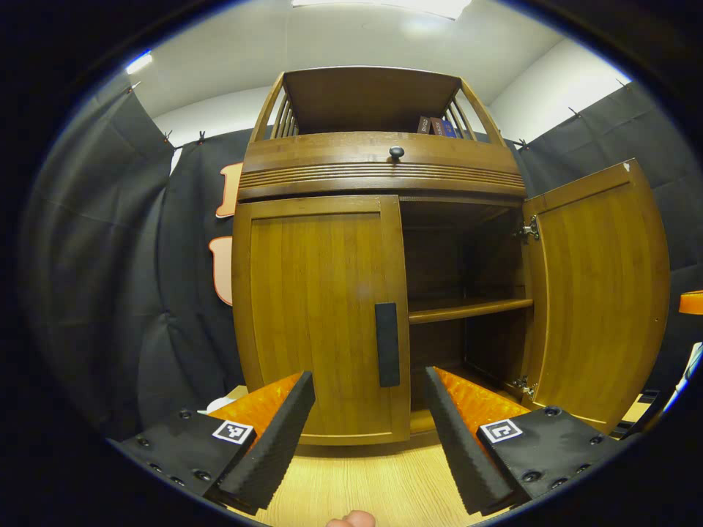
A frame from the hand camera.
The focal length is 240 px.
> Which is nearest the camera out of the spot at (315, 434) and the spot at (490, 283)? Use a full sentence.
Looking at the spot at (315, 434) and the spot at (490, 283), what sits nearer the lens is the spot at (315, 434).
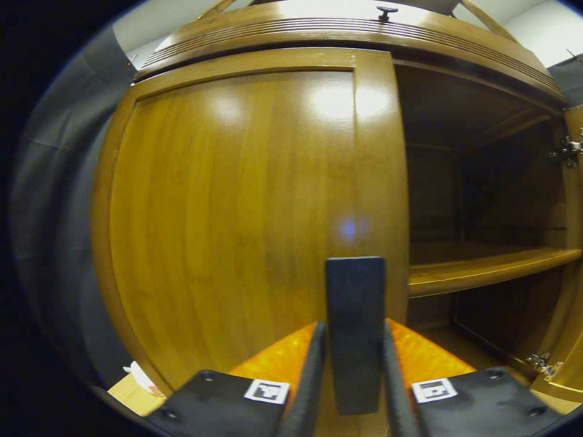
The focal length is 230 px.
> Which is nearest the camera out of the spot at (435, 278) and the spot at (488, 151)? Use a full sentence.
Looking at the spot at (435, 278) and the spot at (488, 151), what sits nearer the lens is the spot at (435, 278).
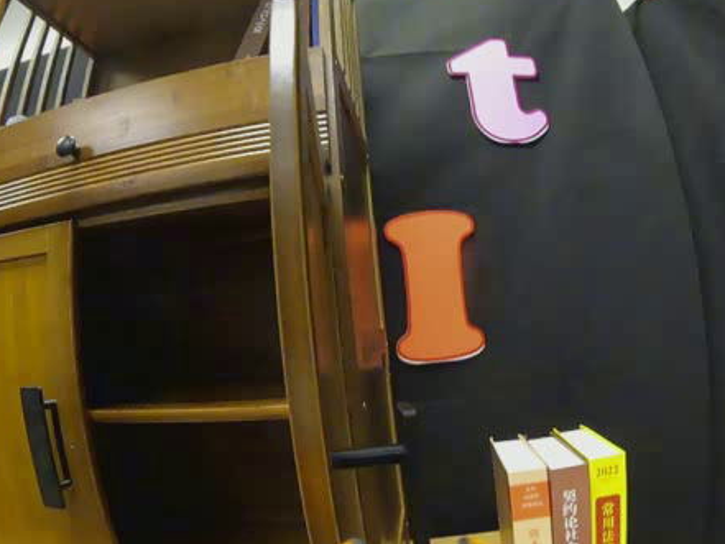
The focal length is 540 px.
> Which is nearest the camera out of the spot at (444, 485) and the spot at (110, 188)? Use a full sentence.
Looking at the spot at (444, 485) and the spot at (110, 188), what sits nearer the lens is the spot at (110, 188).
